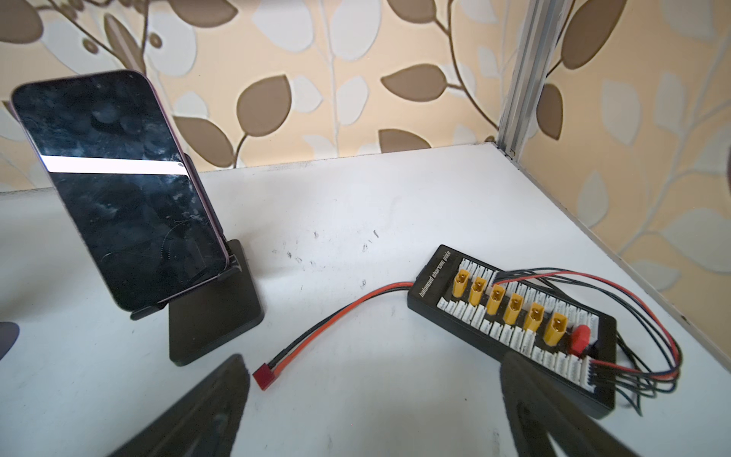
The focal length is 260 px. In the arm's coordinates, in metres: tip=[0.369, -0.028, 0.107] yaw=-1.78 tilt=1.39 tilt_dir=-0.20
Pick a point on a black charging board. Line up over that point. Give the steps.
Black charging board: at (514, 320)
Spot straight below the gripper: (379, 450)
Offset right in the picture ≈ 0.104 m
Offset up in the picture ≈ 0.065 m
Picture right, in the arm's axes = (cos(yaw), sin(yaw)) = (cos(-1.78), sin(-1.78)) = (-0.208, -0.978)
Picture up, in the arm's axes = (-sin(yaw), cos(yaw)) = (0.978, -0.208)
Move = offset right × picture right + offset up × picture up = 0.104 × (-0.208, -0.978) + 0.065 × (0.978, -0.208) = (0.042, -0.115) m
Goal = tip + move = (0.369, -0.028) + (0.042, -0.115) = (0.411, -0.143) m
Length of the move = √(0.042² + (-0.115)²) = 0.122 m
Lined up before moving (within 0.02 m)? 0.122 ≥ 0.02, so no
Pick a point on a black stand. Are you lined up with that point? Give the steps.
Black stand: at (214, 317)
Spot straight below the gripper: (379, 450)
Offset right in the picture ≈ -0.140 m
Offset up in the picture ≈ 0.085 m
Picture right, in the arm's axes = (cos(yaw), sin(yaw)) = (cos(-1.78), sin(-1.78)) = (-0.208, -0.978)
Picture up, in the arm's axes = (-sin(yaw), cos(yaw)) = (0.978, -0.208)
Move = offset right × picture right + offset up × picture up = -0.140 × (-0.208, -0.978) + 0.085 × (0.978, -0.208) = (0.112, 0.119) m
Goal = tip + move = (0.369, -0.028) + (0.112, 0.119) = (0.481, 0.091) m
Length of the move = √(0.112² + 0.119²) = 0.163 m
Lined up (within 0.02 m)? 0.163 ≥ 0.02, so no
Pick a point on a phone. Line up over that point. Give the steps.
Phone: at (118, 189)
Spot straight below the gripper: (379, 450)
Offset right in the picture ≈ -0.170 m
Offset up in the picture ≈ 0.106 m
Picture right, in the arm's axes = (cos(yaw), sin(yaw)) = (cos(-1.78), sin(-1.78)) = (-0.208, -0.978)
Picture up, in the arm's axes = (-sin(yaw), cos(yaw)) = (0.978, -0.208)
Move = offset right × picture right + offset up × picture up = -0.170 × (-0.208, -0.978) + 0.106 × (0.978, -0.208) = (0.139, 0.144) m
Goal = tip + move = (0.369, -0.028) + (0.139, 0.144) = (0.508, 0.116) m
Length of the move = √(0.139² + 0.144²) = 0.200 m
Lined up before moving (within 0.02 m)? 0.200 ≥ 0.02, so no
